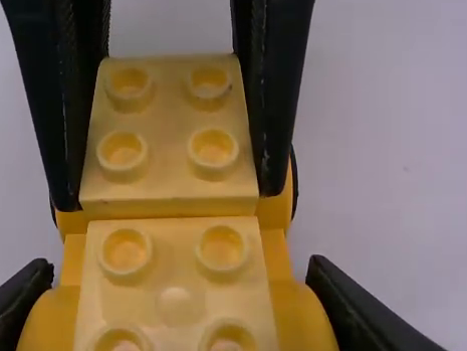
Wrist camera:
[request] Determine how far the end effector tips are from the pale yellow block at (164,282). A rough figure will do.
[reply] 4 cm
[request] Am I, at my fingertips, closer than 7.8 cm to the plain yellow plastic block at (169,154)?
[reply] yes
